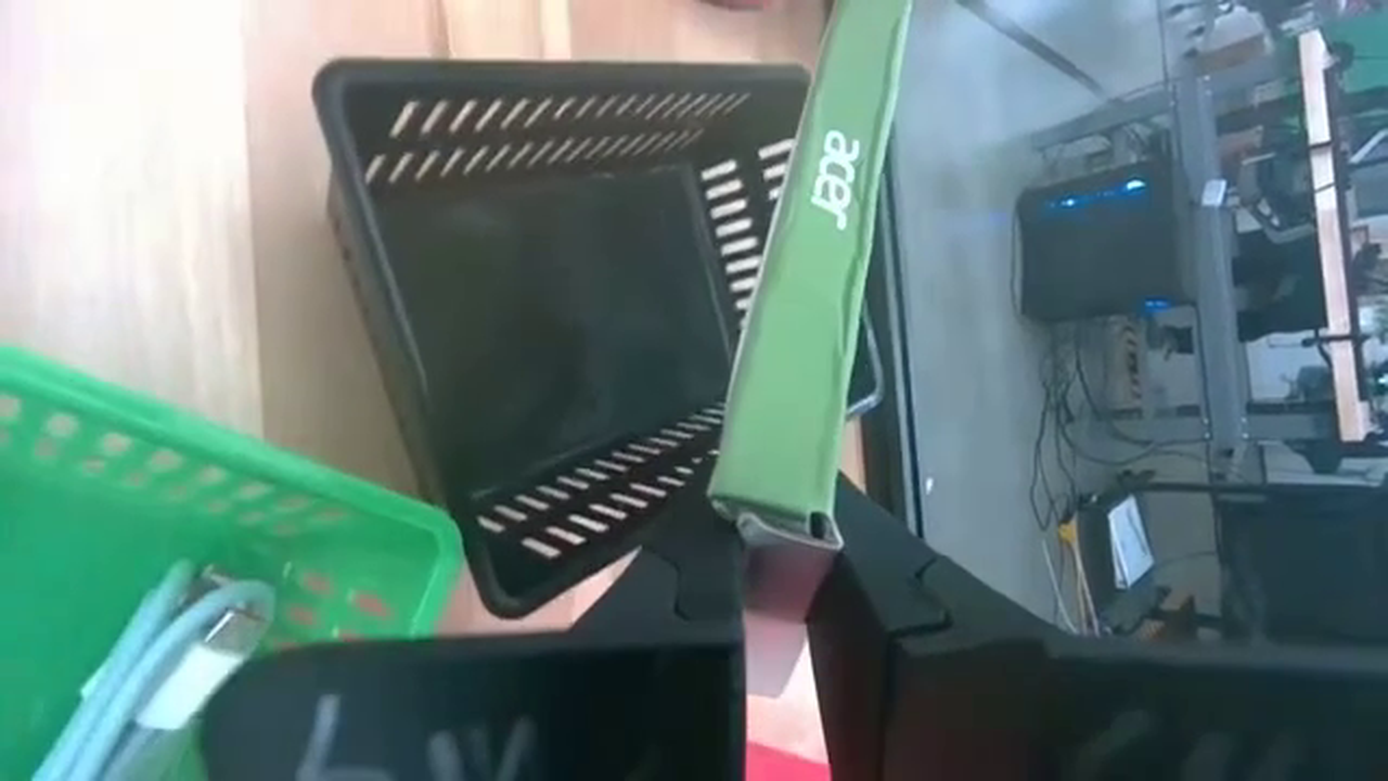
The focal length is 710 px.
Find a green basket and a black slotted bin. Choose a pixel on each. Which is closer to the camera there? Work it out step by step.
Green basket: at (142, 489), depth ≈ 13.3 cm
Black slotted bin: at (556, 187), depth ≈ 21.5 cm
Compare the depths: 13.3 < 21.5
Closer: green basket
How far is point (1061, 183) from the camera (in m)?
2.607
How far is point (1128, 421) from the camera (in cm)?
300.5
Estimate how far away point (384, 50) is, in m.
0.185
